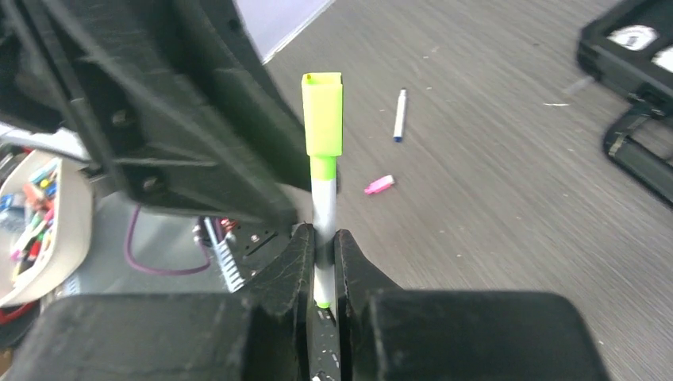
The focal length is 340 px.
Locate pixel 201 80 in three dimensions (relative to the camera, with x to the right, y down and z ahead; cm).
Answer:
(-5.8, -5.0, 15.0)

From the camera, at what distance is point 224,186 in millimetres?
127

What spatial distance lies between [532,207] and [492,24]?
271 millimetres

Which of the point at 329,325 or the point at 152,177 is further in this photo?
the point at 329,325

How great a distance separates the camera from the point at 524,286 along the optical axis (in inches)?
14.21

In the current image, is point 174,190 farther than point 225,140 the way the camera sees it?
Yes

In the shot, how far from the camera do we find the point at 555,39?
1.411 feet

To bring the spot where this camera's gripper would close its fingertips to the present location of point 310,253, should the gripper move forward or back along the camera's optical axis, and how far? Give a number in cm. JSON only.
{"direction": "back", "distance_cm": 2.5}

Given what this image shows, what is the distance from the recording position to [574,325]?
32mm

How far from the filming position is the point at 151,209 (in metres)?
0.147

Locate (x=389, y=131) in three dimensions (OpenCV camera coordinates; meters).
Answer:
(0.082, -0.091, 0.496)

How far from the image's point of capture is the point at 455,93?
46.8 cm

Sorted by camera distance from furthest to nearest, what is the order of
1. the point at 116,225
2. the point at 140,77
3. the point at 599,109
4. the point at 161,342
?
the point at 116,225 → the point at 599,109 → the point at 140,77 → the point at 161,342

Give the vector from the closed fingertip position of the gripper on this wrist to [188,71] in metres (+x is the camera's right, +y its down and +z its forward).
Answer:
(-0.061, -0.073, 0.002)

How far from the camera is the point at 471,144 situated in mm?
435

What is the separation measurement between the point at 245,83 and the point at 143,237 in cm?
64.3

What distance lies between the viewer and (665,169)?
31.9 cm

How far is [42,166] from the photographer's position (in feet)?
2.753

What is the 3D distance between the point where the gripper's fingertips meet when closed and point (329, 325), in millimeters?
328

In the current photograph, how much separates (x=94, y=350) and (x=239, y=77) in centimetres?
12.3

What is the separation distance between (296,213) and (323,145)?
0.084 ft

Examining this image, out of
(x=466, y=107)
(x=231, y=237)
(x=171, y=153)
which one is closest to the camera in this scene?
(x=171, y=153)

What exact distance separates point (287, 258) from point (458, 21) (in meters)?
0.523

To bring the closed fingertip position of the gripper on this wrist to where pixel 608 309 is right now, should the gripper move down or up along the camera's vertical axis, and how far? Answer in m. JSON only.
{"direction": "down", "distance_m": 0.091}

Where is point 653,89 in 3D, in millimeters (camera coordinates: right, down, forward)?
(305, -100, 323)

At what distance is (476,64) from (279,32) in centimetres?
42.4

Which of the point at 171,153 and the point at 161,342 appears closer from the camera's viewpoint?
the point at 161,342
